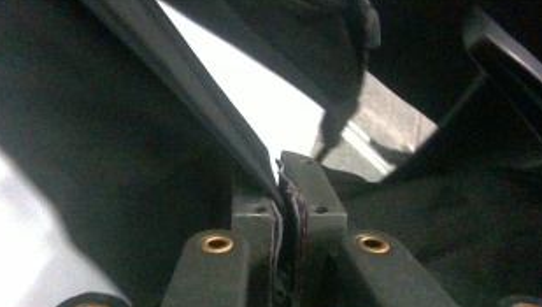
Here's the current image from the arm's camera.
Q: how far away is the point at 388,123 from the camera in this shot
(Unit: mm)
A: 1516
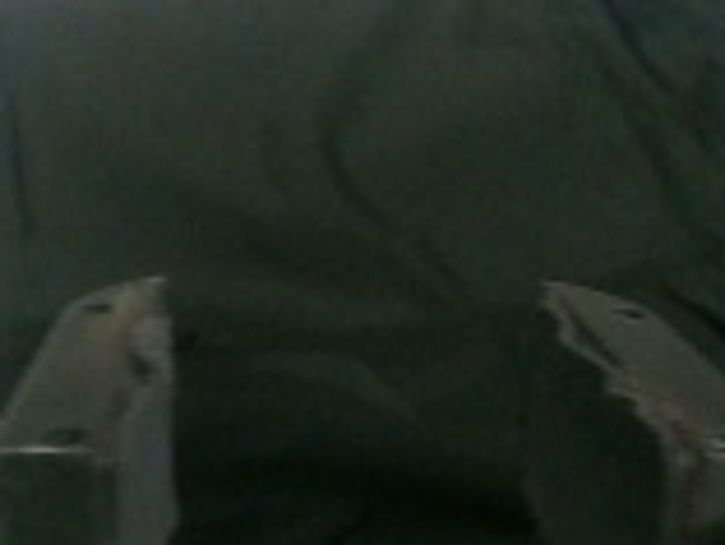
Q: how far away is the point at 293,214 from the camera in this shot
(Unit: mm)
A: 225
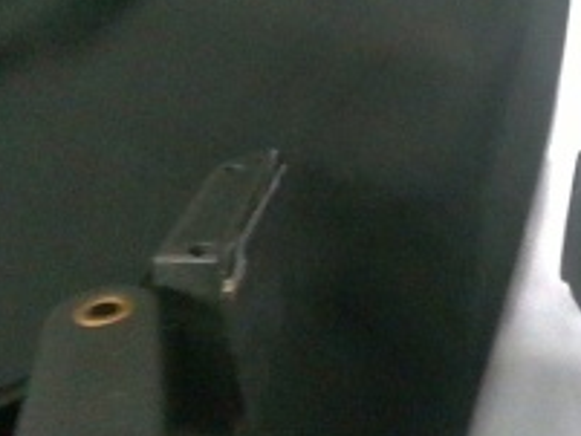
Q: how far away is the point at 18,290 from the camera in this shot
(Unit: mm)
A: 131
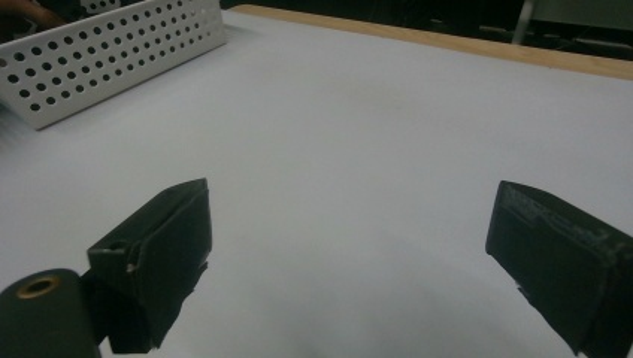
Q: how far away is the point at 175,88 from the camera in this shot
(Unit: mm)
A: 386
